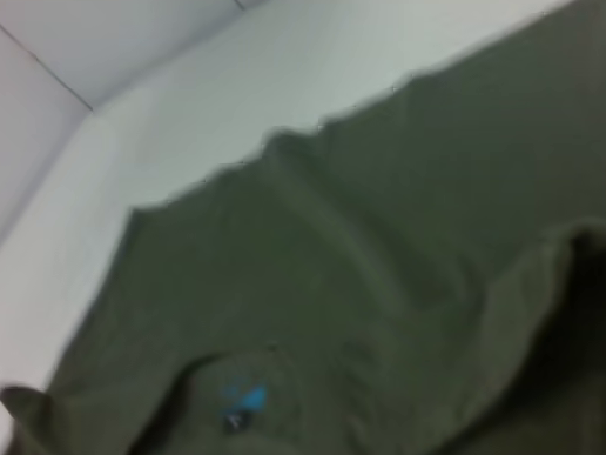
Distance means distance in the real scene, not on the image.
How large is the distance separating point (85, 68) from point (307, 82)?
626 mm

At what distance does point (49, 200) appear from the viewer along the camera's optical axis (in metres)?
1.041

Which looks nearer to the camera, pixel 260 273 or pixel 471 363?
pixel 471 363

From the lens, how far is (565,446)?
281mm

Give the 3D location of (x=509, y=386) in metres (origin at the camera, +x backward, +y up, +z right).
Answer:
(-0.313, -0.069, 0.089)

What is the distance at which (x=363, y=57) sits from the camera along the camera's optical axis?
66.0cm

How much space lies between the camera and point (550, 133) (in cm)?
41.7

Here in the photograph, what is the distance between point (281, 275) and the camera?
1.628ft

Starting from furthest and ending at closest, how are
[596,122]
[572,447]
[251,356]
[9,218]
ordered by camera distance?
1. [9,218]
2. [251,356]
3. [596,122]
4. [572,447]

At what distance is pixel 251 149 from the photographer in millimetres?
683

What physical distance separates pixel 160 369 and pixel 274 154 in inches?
8.73

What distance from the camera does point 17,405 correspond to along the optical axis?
0.601 meters

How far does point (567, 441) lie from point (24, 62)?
1.112 metres

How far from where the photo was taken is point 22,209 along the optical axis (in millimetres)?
1109

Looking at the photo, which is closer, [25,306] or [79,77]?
[25,306]

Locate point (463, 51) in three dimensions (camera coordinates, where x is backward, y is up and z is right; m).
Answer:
(-0.546, 0.134, 0.122)

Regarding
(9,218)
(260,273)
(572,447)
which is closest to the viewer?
(572,447)

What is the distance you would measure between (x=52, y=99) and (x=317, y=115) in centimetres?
72.6

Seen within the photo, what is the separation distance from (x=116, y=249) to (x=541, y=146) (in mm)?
462

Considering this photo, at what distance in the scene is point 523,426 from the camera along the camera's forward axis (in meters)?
0.297

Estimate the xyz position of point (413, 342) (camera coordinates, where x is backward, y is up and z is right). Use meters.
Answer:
(-0.368, -0.059, 0.057)

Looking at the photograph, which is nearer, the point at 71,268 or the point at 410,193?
the point at 410,193

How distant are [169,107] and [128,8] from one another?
9.20 inches
